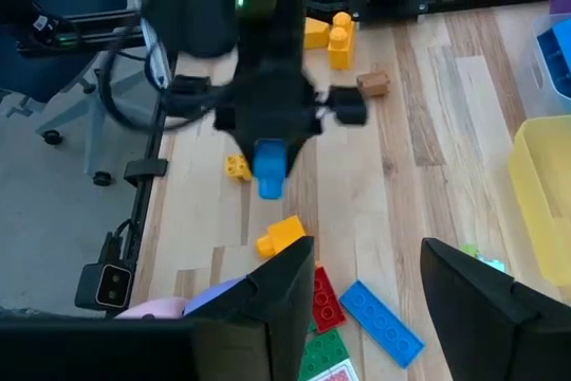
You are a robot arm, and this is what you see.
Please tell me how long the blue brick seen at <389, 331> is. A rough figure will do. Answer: 10 centimeters
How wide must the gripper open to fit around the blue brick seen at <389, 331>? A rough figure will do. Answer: 3 centimeters
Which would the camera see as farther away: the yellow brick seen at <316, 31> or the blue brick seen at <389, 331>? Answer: the yellow brick
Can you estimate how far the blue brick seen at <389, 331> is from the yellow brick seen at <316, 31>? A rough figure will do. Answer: 45 centimeters
